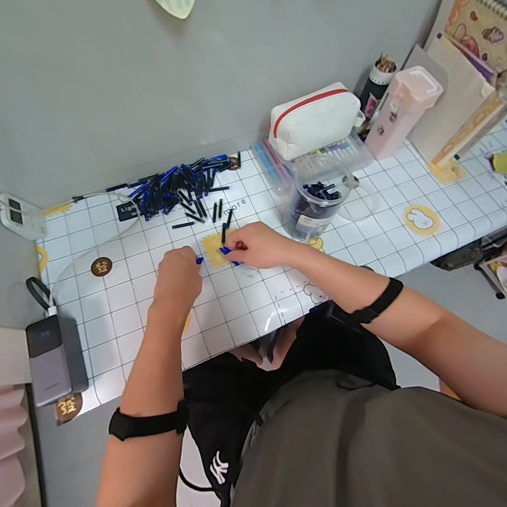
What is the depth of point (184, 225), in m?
0.543
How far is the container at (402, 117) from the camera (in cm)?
56.9
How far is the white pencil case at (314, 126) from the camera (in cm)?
53.7
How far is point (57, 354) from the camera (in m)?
0.391
